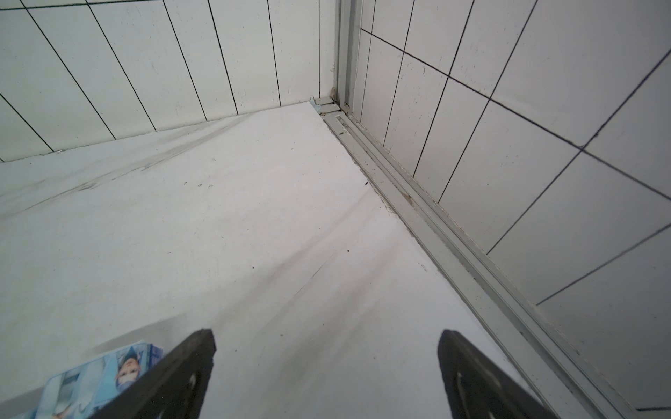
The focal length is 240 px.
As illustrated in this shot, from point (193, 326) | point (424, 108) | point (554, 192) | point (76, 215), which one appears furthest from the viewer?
point (424, 108)

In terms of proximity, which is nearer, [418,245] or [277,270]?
[277,270]

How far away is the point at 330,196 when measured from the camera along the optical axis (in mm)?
269

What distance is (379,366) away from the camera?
16.2 centimetres

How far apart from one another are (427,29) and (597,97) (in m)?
0.182

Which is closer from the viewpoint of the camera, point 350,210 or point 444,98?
point 350,210

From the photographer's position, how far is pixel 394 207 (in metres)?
0.263

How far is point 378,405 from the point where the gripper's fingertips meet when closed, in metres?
0.090

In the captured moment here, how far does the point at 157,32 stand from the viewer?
305 millimetres

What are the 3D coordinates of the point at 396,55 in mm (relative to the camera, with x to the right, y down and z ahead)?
(101, -202, 330)

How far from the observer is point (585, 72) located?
0.165 m

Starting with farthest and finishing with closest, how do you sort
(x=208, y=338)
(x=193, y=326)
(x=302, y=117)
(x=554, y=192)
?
1. (x=302, y=117)
2. (x=554, y=192)
3. (x=193, y=326)
4. (x=208, y=338)

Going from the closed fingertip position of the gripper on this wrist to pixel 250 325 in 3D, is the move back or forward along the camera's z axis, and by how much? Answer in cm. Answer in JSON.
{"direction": "forward", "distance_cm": 8.2}

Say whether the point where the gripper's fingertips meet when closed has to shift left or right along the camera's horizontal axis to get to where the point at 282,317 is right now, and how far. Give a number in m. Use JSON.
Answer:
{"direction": "left", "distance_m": 0.034}

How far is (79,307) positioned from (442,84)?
40.2 centimetres

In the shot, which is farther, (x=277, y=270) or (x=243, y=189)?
(x=243, y=189)

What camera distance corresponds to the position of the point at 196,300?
0.619 ft

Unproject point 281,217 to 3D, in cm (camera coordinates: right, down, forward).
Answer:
(-4.6, 0.8, 24.7)

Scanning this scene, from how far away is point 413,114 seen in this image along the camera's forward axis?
0.331m

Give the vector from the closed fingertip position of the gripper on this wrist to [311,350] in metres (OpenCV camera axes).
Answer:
(-0.010, 0.043, 0.072)

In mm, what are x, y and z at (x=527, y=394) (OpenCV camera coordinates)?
(53, 46, 62)

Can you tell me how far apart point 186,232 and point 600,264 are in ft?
1.160

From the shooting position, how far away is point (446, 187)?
301 mm

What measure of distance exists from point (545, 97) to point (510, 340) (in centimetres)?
18.2

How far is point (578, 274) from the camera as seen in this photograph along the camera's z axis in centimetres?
19.4

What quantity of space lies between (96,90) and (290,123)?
26.1 cm

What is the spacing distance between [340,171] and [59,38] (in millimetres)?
365
